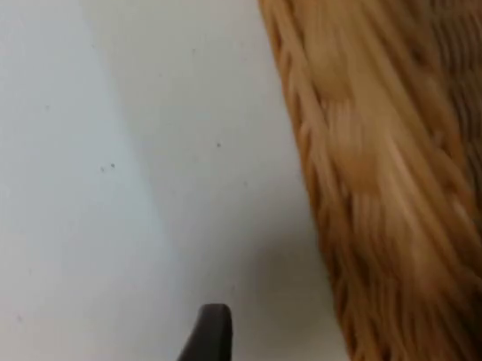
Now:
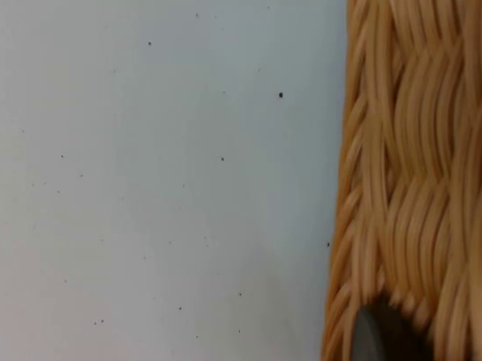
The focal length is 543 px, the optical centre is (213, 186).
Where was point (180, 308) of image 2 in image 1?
[217, 141]
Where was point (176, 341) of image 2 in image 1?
[216, 185]
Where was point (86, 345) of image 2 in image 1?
[92, 198]
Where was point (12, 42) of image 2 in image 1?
out of view
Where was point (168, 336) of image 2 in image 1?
[204, 180]
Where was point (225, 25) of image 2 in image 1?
out of view
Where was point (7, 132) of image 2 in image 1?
out of view
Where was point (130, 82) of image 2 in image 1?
out of view
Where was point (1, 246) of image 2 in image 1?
out of view
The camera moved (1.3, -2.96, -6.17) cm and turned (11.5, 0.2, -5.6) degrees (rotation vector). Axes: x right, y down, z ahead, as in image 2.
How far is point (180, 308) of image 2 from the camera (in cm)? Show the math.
Same point in image 1: (217, 141)
Lens distortion: small
Without the rotation = (217, 141) rotated by (-11.5, -0.2, 5.6) degrees = (214, 251)
Parallax in y = 251 − 308 = -57 px
Pixels from centre = 251 − 186 = 65 px
Depth = (focal length × move down − pixels from centre × move ahead) / parallax = (543 × (-2.96) − 65 × (-6.17)) / (-57) = (-1607.28 − (-401.05)) / (-57) = -1206.23 / (-57) = 21.2 cm
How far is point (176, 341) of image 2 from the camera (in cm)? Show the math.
Same point in image 1: (216, 185)
Lens distortion: small
Without the rotation = (216, 185) rotated by (-11.5, -0.2, 5.6) degrees = (209, 295)
Parallax in y = 295 − 341 = -46 px
Pixels from centre = 295 − 186 = 109 px
Depth = (focal length × move down − pixels from centre × move ahead) / parallax = (543 × (-2.96) − 109 × (-6.17)) / (-46) = (-1607.28 − (-672.53)) / (-46) = -934.75 / (-46) = 20.3 cm
